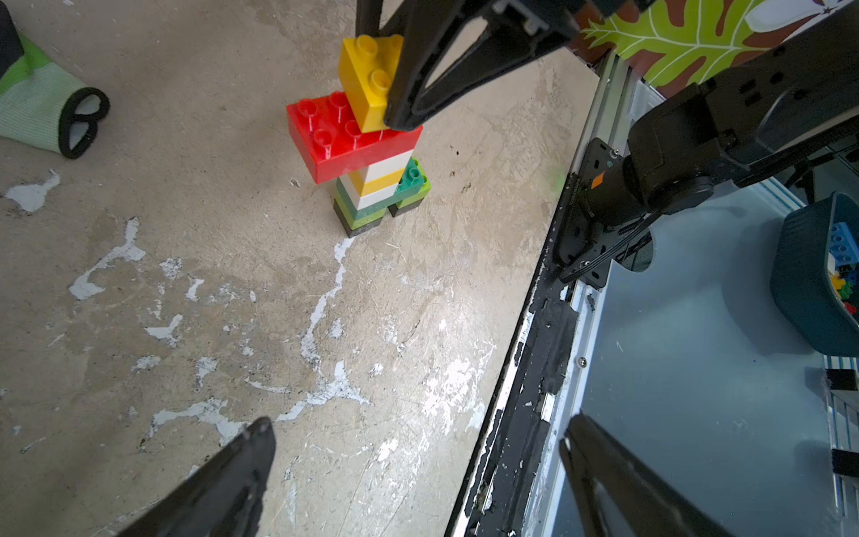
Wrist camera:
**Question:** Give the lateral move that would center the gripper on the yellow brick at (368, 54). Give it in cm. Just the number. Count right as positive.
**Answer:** -2.5

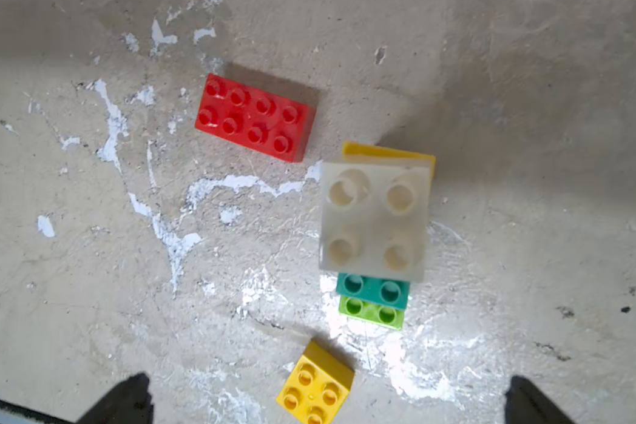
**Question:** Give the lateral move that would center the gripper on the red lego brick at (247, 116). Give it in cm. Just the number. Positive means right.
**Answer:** -4.3

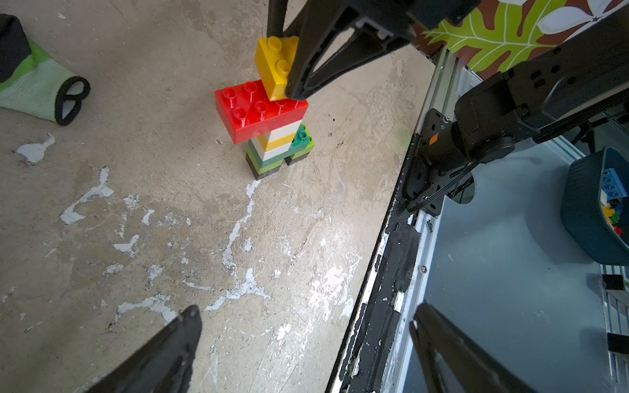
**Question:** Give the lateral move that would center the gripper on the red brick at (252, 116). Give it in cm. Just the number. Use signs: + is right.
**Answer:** -4.2

